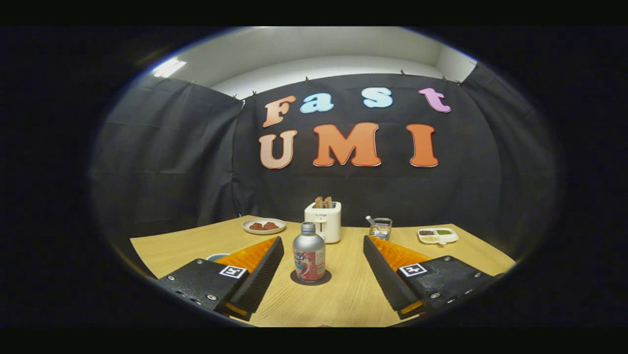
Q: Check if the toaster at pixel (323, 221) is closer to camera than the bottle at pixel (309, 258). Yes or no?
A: No
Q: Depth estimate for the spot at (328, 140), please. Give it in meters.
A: Around 0.855 m.
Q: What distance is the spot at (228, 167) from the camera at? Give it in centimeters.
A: 106.0 cm.
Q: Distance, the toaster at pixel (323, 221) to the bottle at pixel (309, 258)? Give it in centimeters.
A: About 25.0 cm.
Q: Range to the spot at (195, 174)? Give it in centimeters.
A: Approximately 85.0 cm.
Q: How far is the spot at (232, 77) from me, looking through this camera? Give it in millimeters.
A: 1715 mm, roughly.
